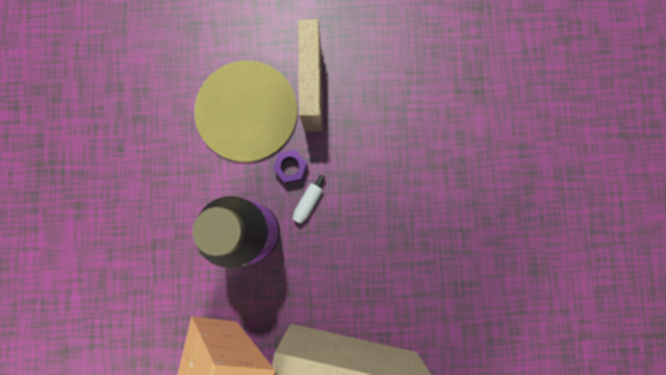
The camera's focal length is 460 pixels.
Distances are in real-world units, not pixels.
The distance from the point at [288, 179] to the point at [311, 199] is 26 mm.
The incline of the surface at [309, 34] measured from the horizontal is 0°.
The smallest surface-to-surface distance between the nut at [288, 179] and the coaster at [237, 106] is 5 mm.
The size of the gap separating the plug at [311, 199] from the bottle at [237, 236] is 13 mm.
